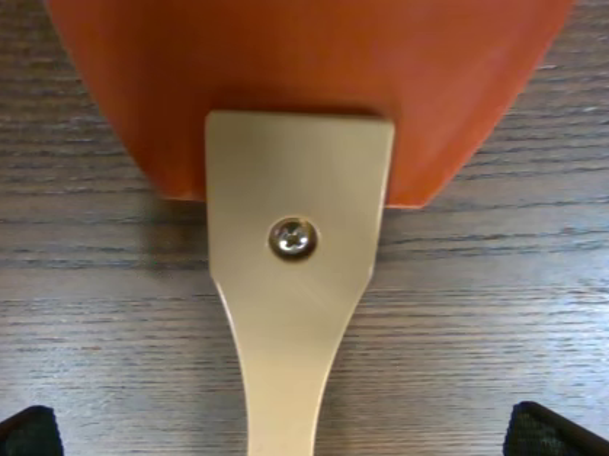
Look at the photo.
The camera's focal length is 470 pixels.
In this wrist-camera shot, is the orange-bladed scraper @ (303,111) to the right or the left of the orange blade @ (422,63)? Left.
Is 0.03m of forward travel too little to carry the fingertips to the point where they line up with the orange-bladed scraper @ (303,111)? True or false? False.
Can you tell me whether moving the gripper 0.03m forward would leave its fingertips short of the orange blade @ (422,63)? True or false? False.
